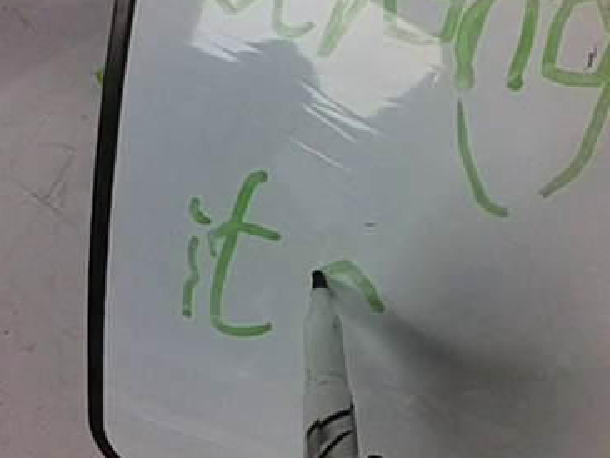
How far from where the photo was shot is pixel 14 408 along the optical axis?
21.8 centimetres

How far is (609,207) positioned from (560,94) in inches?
1.08

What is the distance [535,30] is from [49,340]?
22.6 cm

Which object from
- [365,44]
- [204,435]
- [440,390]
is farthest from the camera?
[204,435]

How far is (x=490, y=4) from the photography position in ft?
0.356

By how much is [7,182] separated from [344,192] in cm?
23.1

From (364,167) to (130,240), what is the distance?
0.068 metres

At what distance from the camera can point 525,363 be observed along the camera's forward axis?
0.131 metres

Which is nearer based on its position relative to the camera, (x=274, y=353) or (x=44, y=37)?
(x=274, y=353)

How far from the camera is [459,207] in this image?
0.124m

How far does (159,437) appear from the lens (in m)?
0.173

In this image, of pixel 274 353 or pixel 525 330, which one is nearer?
pixel 525 330

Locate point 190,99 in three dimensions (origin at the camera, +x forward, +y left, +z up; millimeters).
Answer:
(135, 28, 31)

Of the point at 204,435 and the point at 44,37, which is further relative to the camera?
the point at 44,37

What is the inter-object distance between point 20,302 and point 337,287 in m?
0.179

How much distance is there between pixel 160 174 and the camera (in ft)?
0.471

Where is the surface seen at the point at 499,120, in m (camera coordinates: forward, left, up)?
(0.116, -0.041, 0.023)

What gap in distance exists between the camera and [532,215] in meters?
0.120

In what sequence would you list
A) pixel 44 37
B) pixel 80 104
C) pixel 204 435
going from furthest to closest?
pixel 44 37
pixel 80 104
pixel 204 435

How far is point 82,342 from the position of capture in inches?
9.34

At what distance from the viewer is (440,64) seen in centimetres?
11.6

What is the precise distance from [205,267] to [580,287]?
93 millimetres

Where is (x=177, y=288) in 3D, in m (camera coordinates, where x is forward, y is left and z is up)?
(0.153, 0.035, -0.016)
